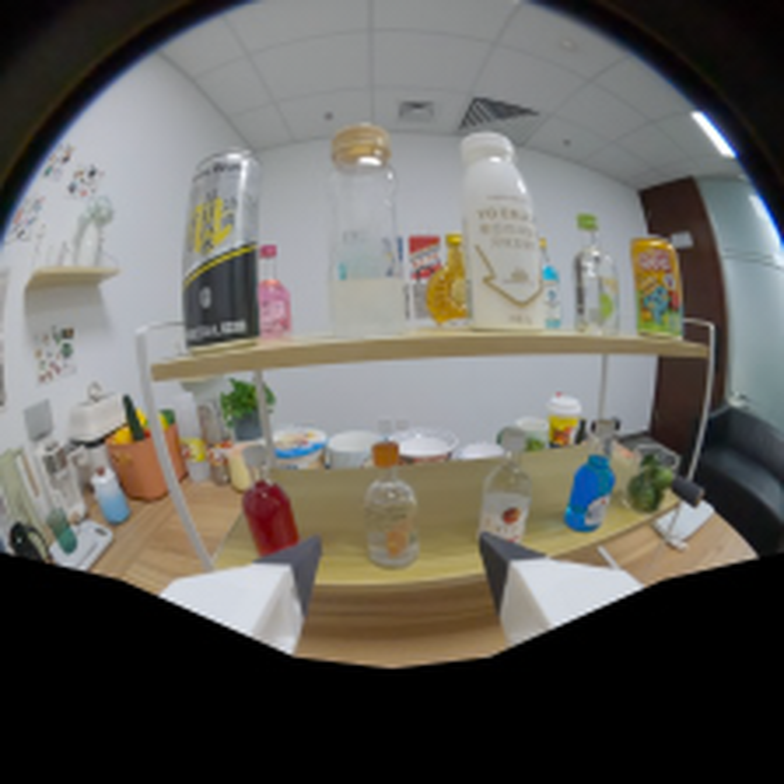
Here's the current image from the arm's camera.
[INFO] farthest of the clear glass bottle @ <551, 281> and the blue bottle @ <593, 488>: the clear glass bottle
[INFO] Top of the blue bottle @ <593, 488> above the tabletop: 25.3 centimeters
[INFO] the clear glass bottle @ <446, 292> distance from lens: 27.6 centimeters
